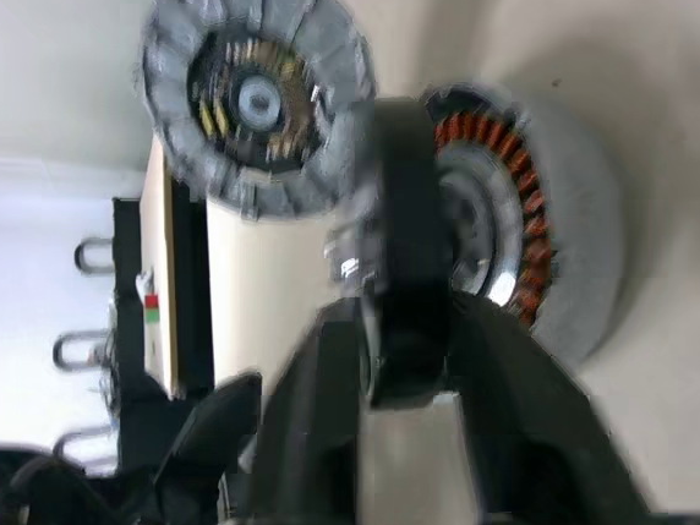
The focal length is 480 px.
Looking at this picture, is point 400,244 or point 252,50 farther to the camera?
point 252,50

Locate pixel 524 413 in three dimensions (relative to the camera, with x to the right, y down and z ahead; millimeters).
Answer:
(24, 21, 67)

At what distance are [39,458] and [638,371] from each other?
231 mm

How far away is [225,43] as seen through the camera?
160 mm

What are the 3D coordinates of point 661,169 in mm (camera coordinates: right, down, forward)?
(73, -22, 111)

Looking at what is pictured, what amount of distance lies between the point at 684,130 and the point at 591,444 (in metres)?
0.081

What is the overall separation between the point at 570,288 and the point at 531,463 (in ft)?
0.194

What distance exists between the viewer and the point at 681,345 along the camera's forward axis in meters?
0.109

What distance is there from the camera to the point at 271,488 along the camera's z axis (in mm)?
61

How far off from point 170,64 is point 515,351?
144 millimetres

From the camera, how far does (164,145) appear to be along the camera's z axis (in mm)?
175

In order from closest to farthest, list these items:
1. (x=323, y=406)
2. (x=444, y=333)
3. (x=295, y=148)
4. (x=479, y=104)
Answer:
1. (x=323, y=406)
2. (x=444, y=333)
3. (x=479, y=104)
4. (x=295, y=148)

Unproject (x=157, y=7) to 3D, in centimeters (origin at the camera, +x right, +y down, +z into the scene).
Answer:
(-6.0, -7.9, 14.7)

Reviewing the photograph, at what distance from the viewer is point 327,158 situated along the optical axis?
7.00 inches

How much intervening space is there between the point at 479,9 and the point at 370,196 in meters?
0.108

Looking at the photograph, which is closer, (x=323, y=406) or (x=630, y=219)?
(x=323, y=406)

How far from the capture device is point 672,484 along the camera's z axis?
11.2 centimetres

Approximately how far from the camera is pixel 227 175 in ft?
0.599

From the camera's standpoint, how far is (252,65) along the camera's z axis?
0.541 ft

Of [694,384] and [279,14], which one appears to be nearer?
[694,384]

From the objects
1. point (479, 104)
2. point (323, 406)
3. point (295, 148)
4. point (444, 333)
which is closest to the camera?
point (323, 406)

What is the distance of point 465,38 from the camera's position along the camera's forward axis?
17.1cm
